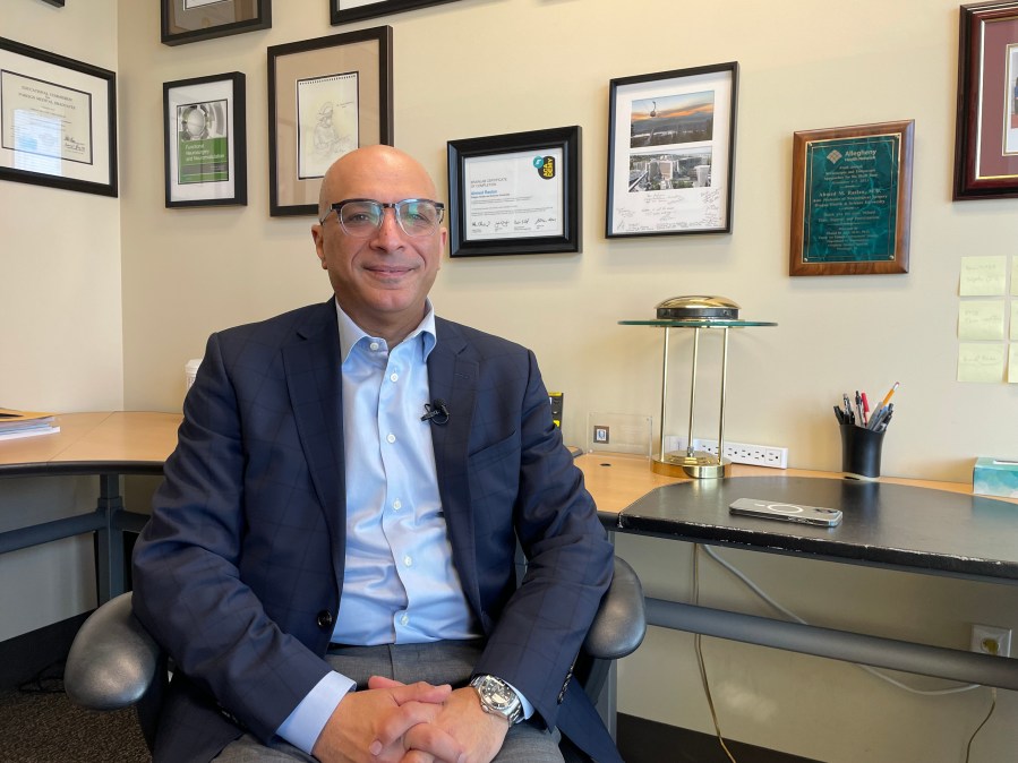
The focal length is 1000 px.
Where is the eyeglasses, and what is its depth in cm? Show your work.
Position in the image: (375, 213)
Endpoints: (318, 221), (442, 214)
Apparent size = sqrt((442 - 318)^2 + (221 - 214)^2) = 124 px
Real size ≈ 15.7 cm
Distance from the camera = focal length * real size / apparent size = 1000 * 15.7 / 124 = 126.6 cm
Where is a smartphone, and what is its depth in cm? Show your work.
Position in the image: (787, 512)
Endpoints: (730, 505), (840, 519)
Apparent size = sqrt((840 - 730)^2 + (519 - 505)^2) = 111 px
Real size ≈ 14.5 cm
Distance from the camera = focal length * real size / apparent size = 1000 * 14.5 / 111 = 130.6 cm
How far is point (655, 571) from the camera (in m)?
1.755
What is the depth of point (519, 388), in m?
1.309
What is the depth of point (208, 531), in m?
1.189
